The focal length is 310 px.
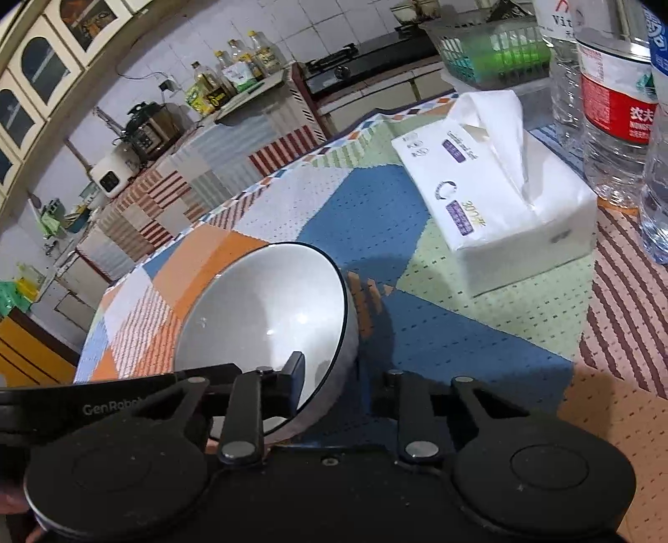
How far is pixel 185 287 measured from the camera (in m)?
0.349

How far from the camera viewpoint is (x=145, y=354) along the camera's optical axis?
1.034 feet

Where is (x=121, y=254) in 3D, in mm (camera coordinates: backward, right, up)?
(-1286, -1027, 176)

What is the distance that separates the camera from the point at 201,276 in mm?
343

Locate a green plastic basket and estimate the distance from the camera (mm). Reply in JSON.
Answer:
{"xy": [493, 50], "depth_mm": 175}

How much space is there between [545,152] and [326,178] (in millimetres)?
242

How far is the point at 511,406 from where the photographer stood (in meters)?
0.074

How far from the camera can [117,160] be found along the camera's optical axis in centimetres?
113.0

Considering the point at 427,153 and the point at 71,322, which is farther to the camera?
the point at 71,322

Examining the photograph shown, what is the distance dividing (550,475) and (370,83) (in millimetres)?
1150

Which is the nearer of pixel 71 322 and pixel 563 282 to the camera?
pixel 563 282

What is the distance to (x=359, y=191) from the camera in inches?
11.57

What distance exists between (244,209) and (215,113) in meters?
1.018

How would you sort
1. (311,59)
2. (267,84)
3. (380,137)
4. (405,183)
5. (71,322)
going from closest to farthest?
(405,183)
(380,137)
(267,84)
(311,59)
(71,322)

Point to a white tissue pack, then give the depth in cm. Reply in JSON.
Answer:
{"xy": [497, 184], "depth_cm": 14.1}

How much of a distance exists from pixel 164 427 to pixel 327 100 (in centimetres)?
113.0

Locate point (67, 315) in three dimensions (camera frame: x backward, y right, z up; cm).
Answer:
(-155.7, -177.5, -17.8)

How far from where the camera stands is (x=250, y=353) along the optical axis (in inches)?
7.71

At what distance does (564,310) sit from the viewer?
13.9 centimetres
